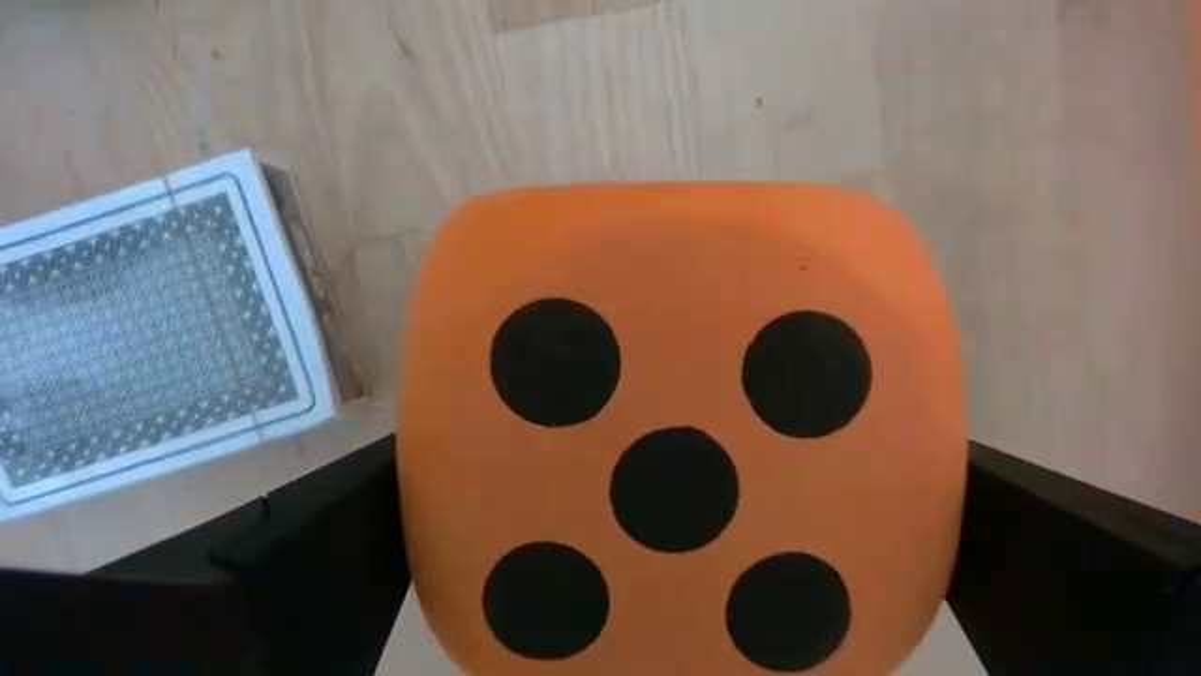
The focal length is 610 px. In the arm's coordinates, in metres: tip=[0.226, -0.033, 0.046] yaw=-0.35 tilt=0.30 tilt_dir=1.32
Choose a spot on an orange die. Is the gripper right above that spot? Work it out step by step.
Orange die: at (682, 451)
Going straight down, the gripper lands at: (661, 444)
Offset right in the picture ≈ 0.001 m
Offset up in the picture ≈ 0.007 m
Picture right, in the arm's axes = (cos(yaw), sin(yaw)) = (cos(-0.35), sin(-0.35)) = (0.939, -0.343)
Picture up, in the arm's axes = (-sin(yaw), cos(yaw)) = (0.343, 0.939)
Move = offset right · picture right + offset up · picture up = 0.001 · (0.939, -0.343) + 0.007 · (0.343, 0.939) = (0.003, 0.006) m
New position = tip + move = (0.226, -0.033) + (0.003, 0.006) = (0.229, -0.027) m
Distance to move = √(0.003² + 0.006²) = 0.007 m
Lined up (within 0.02 m)? 0.007 < 0.02, so yes
